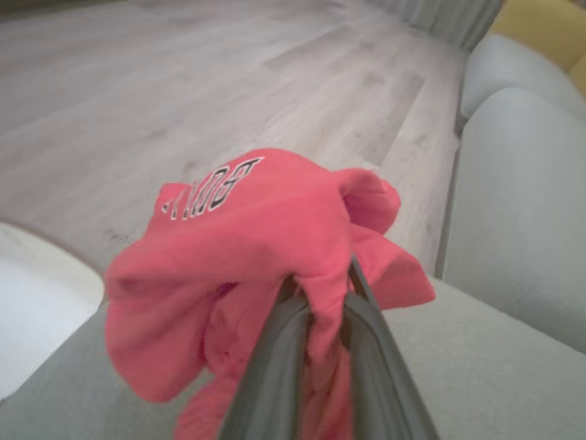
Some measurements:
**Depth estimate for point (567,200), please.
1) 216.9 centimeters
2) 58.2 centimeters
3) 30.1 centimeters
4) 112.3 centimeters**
2) 58.2 centimeters

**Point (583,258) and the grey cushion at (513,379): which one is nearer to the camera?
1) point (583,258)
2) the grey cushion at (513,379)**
2) the grey cushion at (513,379)

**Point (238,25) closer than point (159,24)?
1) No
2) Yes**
1) No

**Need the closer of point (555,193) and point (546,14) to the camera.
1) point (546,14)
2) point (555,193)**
2) point (555,193)

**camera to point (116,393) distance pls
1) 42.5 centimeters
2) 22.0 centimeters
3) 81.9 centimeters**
2) 22.0 centimeters

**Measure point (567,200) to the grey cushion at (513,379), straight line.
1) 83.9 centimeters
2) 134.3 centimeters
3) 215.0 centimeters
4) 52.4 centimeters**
4) 52.4 centimeters

